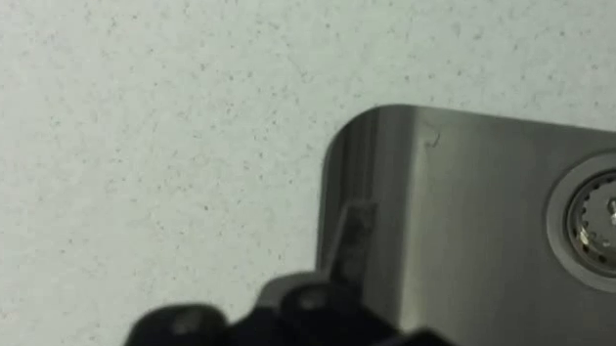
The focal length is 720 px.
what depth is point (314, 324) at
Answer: It's 112 mm away.
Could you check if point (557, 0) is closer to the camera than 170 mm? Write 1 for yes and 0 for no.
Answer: 0
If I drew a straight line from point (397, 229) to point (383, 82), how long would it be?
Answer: Roughly 202 mm in a straight line.
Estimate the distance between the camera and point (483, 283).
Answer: Roughly 557 mm from the viewpoint.
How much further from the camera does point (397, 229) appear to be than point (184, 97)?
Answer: Depth difference is 141 mm.
